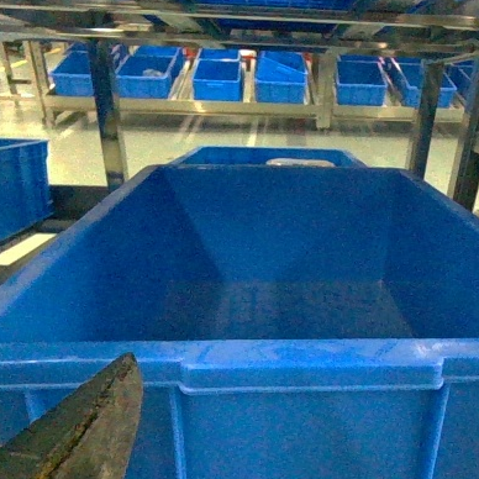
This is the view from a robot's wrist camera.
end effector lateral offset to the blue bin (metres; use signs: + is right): -0.014
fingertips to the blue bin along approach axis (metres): 0.092
